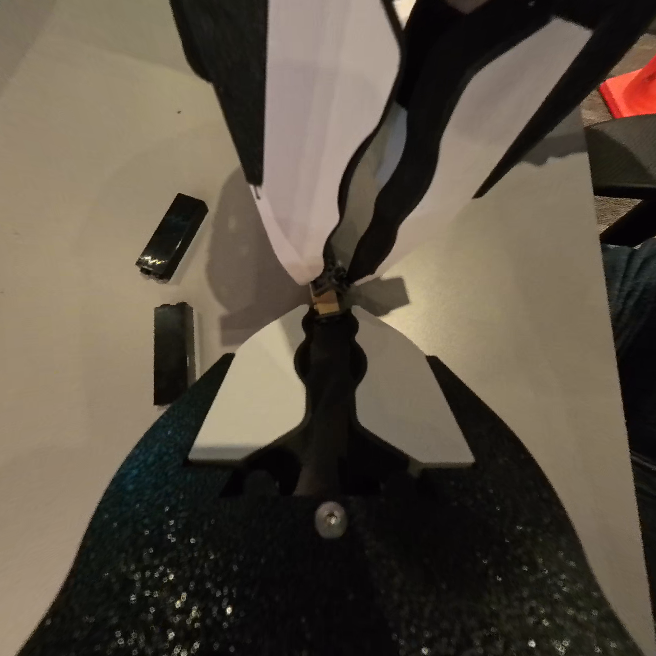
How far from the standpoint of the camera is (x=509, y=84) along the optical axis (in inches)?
2.45

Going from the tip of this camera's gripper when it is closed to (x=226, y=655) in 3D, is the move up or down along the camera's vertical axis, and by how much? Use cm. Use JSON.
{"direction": "down", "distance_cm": 5.2}

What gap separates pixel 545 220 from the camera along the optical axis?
167mm

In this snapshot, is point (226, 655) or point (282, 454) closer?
point (226, 655)

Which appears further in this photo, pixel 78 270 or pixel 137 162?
pixel 137 162

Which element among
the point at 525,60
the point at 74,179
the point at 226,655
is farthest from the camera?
the point at 74,179

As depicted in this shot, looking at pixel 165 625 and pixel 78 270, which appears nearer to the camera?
pixel 165 625

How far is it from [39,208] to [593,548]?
0.330 m

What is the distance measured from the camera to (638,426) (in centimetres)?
17.5

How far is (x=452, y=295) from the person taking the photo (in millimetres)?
152

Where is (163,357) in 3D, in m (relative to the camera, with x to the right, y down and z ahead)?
(-0.078, 0.014, 0.130)

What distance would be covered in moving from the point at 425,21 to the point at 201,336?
0.142 metres

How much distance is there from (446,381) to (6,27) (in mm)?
371

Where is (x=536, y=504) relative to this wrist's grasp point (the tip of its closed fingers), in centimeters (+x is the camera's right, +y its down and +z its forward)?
(4.2, 4.5, -8.8)

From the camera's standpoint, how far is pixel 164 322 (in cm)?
13.5

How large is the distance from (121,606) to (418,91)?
11.7 cm

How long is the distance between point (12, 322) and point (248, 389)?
15.1 cm

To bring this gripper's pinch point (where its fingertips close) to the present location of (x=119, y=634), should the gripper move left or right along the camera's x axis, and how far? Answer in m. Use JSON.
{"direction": "left", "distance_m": 0.029}

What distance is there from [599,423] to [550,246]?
0.324ft

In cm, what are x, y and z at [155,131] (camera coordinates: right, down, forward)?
(-11.0, -12.6, 17.6)

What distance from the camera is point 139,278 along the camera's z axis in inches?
5.87

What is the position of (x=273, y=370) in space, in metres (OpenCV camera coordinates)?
(-0.017, 0.014, 0.088)

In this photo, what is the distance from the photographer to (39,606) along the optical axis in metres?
0.110

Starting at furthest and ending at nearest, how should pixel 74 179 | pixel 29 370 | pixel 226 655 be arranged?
pixel 74 179 > pixel 29 370 > pixel 226 655

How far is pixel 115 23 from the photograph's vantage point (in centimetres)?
20.1

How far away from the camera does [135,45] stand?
0.196m

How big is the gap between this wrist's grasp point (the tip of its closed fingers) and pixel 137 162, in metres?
0.152
